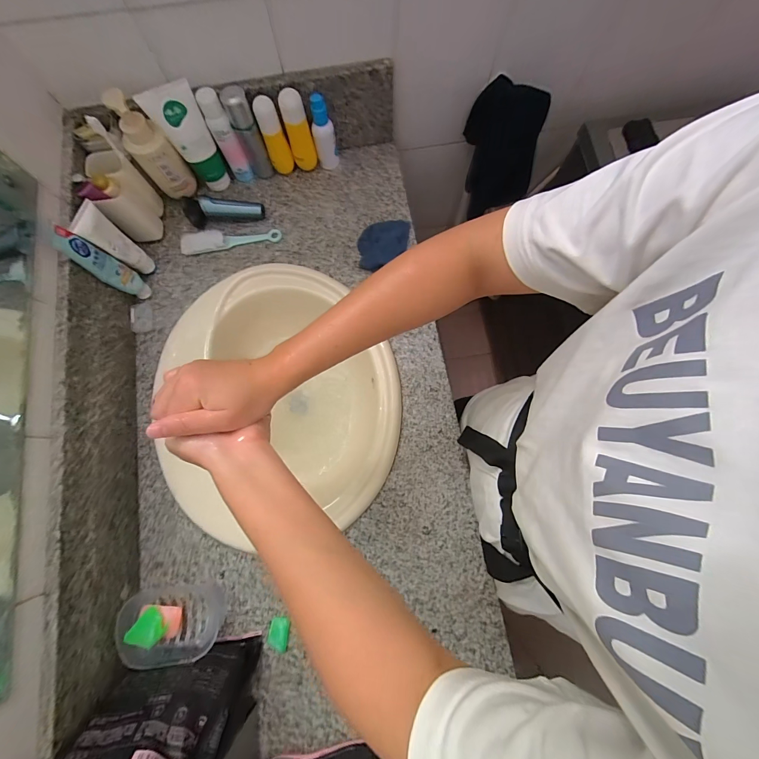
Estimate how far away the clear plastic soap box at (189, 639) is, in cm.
52.6
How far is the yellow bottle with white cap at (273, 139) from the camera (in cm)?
67.3
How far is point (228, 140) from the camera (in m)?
0.638
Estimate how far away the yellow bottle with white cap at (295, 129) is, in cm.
66.9
